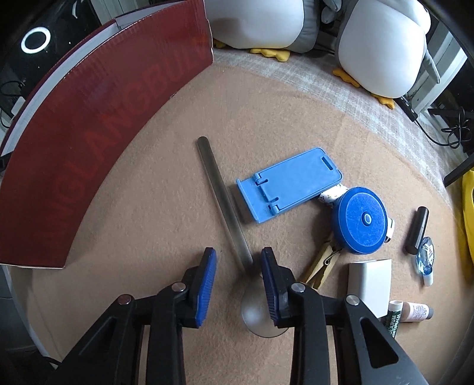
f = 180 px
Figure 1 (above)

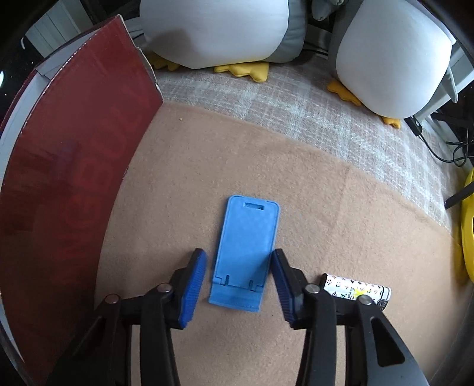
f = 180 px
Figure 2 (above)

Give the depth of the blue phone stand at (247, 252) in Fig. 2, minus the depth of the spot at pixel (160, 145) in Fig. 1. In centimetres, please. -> -3.4
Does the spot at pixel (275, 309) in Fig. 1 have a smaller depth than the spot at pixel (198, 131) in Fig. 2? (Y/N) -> Y
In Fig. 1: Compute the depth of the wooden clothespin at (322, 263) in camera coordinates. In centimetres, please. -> 11.3
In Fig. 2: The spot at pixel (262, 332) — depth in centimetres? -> 11.4
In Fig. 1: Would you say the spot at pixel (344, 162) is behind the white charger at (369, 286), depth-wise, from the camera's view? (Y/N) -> Y
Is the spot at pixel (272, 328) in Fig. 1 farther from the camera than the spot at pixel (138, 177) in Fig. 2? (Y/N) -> N
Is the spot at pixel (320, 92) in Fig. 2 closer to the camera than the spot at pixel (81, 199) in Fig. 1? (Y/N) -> N
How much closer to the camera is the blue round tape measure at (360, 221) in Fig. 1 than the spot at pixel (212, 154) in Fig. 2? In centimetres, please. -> 2.8
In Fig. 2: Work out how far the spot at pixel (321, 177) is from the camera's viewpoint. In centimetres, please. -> 13.3
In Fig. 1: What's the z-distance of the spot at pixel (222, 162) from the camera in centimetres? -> 14.6
